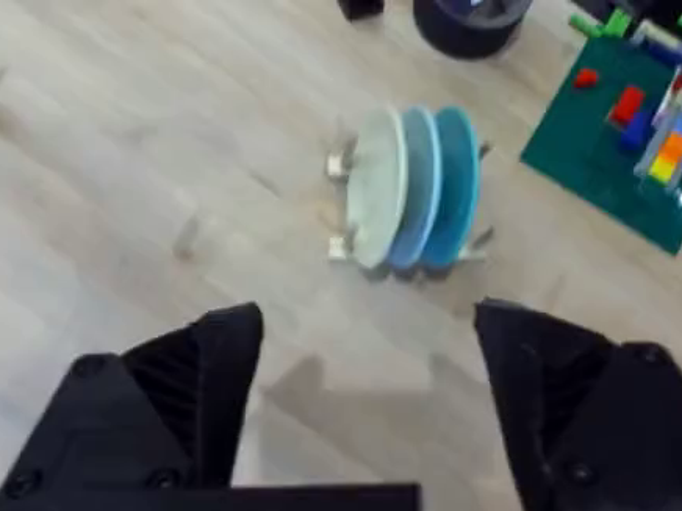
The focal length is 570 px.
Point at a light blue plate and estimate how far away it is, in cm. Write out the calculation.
Location: (418, 122)
Edges: (410, 266), (426, 110)
Apparent size = √((426 − 410)² + (266 − 110)²) = 157 px
True size ≈ 10.2 cm
Distance from the camera = focal length × true size ÷ apparent size = 570 × 10.2 ÷ 157 = 37.0 cm
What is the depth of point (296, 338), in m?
0.436
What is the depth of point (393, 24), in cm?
50.0
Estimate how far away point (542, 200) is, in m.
0.487
